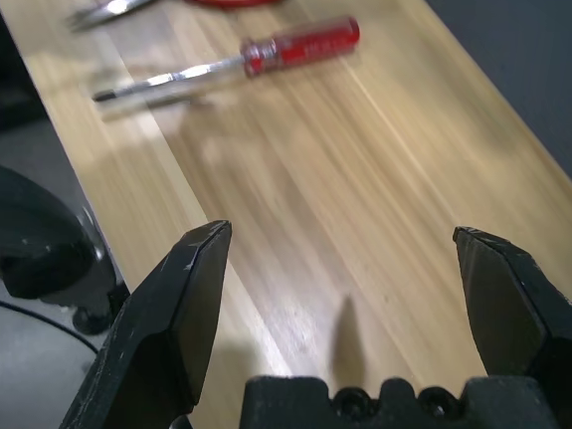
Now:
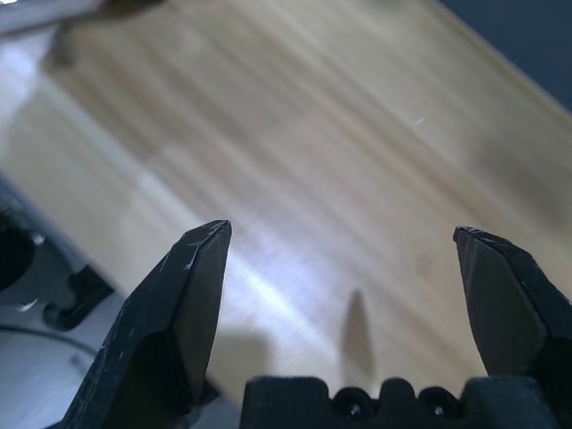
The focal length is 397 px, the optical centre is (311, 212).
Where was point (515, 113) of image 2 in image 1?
out of view
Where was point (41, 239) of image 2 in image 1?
[100, 254]
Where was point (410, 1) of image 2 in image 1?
[525, 146]
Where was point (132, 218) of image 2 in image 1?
hidden
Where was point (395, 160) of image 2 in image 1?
hidden
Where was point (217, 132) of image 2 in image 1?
[305, 235]
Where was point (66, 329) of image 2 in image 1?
[91, 334]
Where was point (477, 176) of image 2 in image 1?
hidden
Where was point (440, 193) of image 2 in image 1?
hidden
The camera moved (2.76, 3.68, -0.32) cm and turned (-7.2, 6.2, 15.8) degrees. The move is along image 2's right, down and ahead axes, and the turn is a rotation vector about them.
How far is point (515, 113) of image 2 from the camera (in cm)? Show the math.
Same point in image 1: out of view, so can't triangulate
Estimated depth ≈ 27.6 cm
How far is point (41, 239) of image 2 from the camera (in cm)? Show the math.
Same point in image 1: (100, 254)
Lens distortion: small
Corrected for the turn = (100, 254) rotated by (7.2, -6.2, -15.8) degrees = (60, 270)
Shift in y = 270 − 239 = 31 px
Pixels from centre = 270 − 212 = 58 px
Depth = (focal length × move down − pixels from centre × move ahead) ÷ shift = (397 × 3.68 − 58 × (-0.32)) ÷ 31 = (1460.96 − (-18.56)) ÷ 31 = 1479.52 ÷ 31 = 47.7 cm
